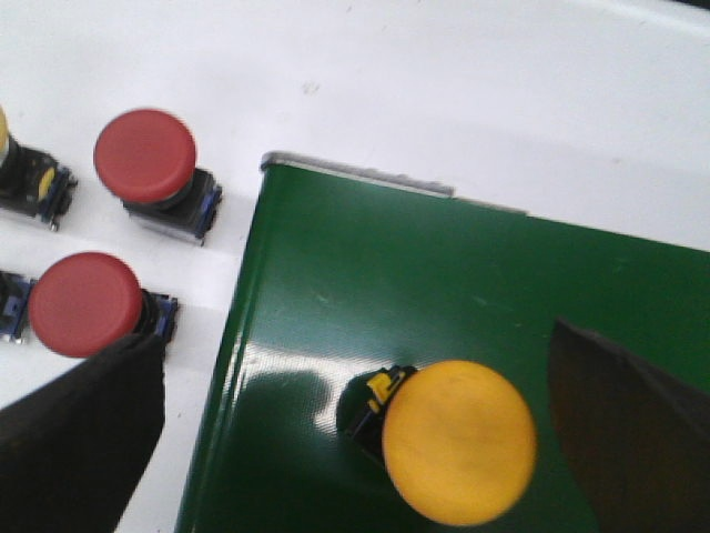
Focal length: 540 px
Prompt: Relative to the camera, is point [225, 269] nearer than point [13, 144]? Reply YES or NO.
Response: NO

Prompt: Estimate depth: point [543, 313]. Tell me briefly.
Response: 0.219 metres, roughly.

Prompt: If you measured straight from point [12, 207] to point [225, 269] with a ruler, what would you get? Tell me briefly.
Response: Straight line: 0.097 metres.

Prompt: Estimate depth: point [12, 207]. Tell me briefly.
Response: It's 0.244 metres away.

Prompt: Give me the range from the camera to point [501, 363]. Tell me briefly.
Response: Estimated at 0.213 metres.

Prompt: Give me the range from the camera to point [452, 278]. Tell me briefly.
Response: About 0.219 metres.

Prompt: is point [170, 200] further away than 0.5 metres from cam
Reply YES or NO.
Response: NO

